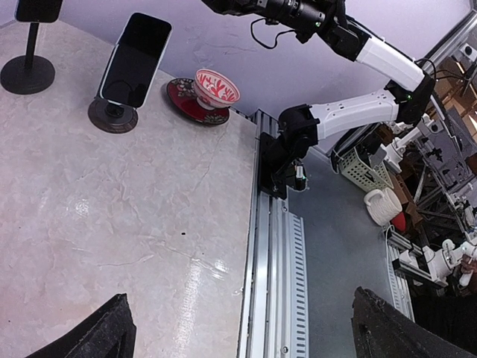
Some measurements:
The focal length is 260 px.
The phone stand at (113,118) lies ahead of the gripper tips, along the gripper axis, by 0.349 m.
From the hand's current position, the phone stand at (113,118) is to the left.
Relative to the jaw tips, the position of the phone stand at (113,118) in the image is higher.
